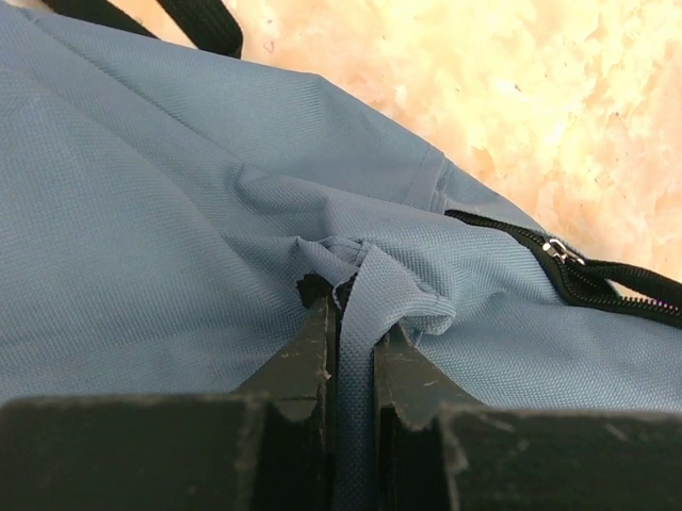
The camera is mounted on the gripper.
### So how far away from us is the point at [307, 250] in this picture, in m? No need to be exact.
0.14 meters

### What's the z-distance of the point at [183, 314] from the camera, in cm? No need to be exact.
15 centimeters

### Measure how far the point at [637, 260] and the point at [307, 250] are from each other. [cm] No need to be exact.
28 centimeters

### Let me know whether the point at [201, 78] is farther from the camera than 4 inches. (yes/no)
yes

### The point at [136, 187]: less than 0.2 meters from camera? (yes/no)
yes

